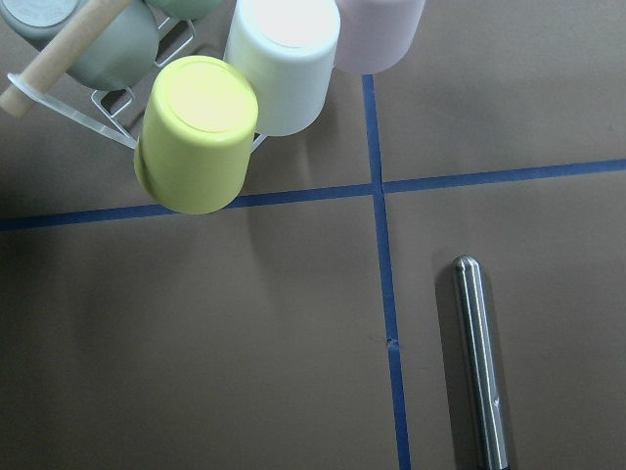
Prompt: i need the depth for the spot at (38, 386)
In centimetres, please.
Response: 39.4 centimetres

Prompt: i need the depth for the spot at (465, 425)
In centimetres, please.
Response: 38.6 centimetres

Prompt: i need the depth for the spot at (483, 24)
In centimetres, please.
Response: 39.2 centimetres

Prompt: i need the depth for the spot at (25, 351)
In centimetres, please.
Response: 39.5 centimetres

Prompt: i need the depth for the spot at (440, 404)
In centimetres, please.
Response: 38.8 centimetres

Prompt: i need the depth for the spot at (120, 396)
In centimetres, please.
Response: 39.3 centimetres

